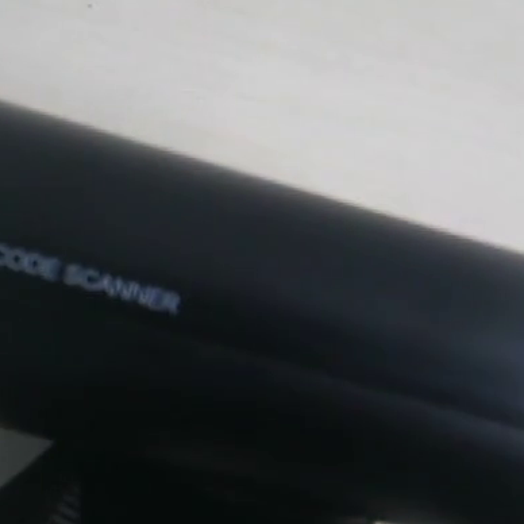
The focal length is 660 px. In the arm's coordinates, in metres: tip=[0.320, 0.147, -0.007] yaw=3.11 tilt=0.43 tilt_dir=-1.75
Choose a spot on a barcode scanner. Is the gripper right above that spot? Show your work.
Barcode scanner: at (212, 355)
Going straight down, the gripper lands at: (276, 441)
Offset right in the picture ≈ -0.014 m
Offset up in the picture ≈ 0.022 m
Picture right, in the arm's axes = (cos(yaw), sin(yaw)) = (cos(3.11), sin(3.11)) = (-1.000, 0.032)
Picture up, in the arm's axes = (-sin(yaw), cos(yaw)) = (-0.032, -1.000)
Move = offset right · picture right + offset up · picture up = -0.014 · (-1.000, 0.032) + 0.022 · (-0.032, -1.000) = (0.013, -0.022) m
New position = tip + move = (0.320, 0.147) + (0.013, -0.022) = (0.333, 0.125) m
Length of the move = √(0.013² + (-0.022)²) = 0.026 m
Lined up (within 0.02 m)? 0.026 ≥ 0.02, so no
